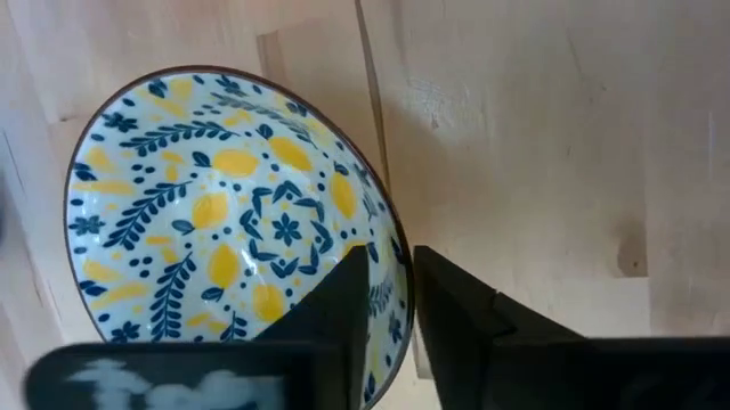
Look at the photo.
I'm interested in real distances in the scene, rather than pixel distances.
The distance separating pixel [302, 104] and pixel [356, 281] is roughly 44 millimeters.
The range from the camera to pixel [302, 104] is 89 millimeters.
Checking pixel [313, 222] against pixel [356, 281], the one with less depth is pixel [356, 281].
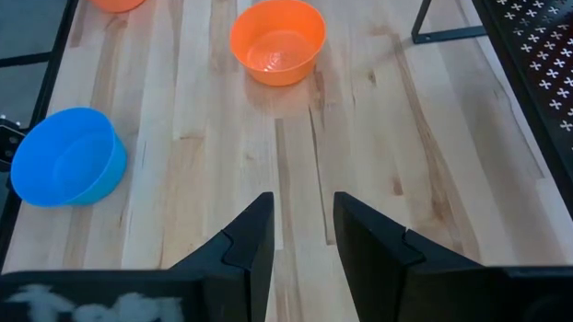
The distance separating pixel [174, 170] and pixel [362, 298] is roughly 316 millimeters.
The range from the camera to pixel [481, 257] is 290 millimeters.
Checking pixel [352, 14] against pixel [134, 236], the one with less depth is pixel [134, 236].
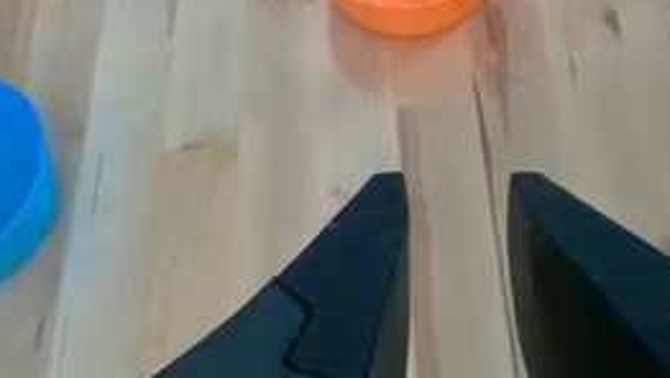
The distance separating pixel [484, 134] and pixel [221, 269] is roughly 153 millimeters.
The range from the camera to pixel [210, 177] is 455 millimeters.
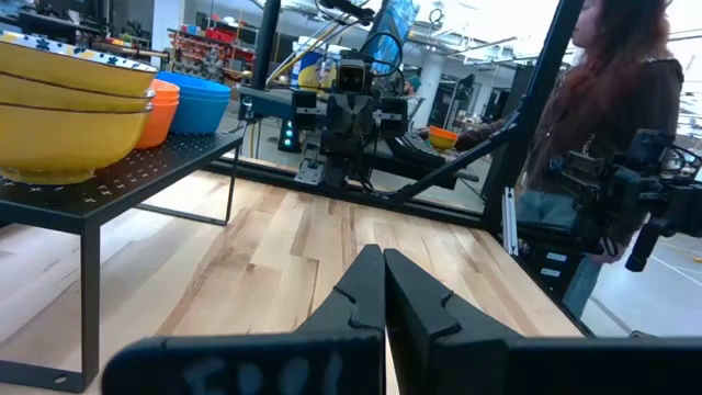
The distance separating pixel [224, 359] and pixel [124, 30] is roughly 4867 millimeters.
The range from the camera to pixel [313, 264] is 405 millimeters.
